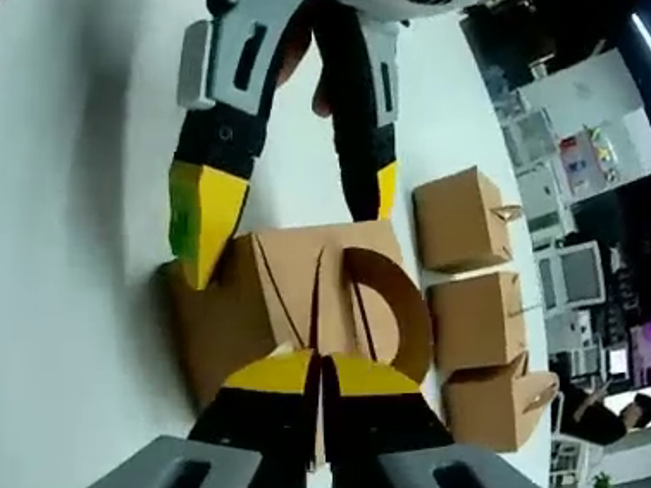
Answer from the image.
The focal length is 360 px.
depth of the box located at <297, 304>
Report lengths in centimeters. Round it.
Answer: about 13 centimeters
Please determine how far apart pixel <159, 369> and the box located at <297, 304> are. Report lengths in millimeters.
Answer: about 90 millimeters
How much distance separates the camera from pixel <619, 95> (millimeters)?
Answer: about 3553 millimeters
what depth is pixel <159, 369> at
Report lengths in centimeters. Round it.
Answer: about 16 centimeters
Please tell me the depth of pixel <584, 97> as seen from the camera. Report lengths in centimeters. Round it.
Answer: about 391 centimeters
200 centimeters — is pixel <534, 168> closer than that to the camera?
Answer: no
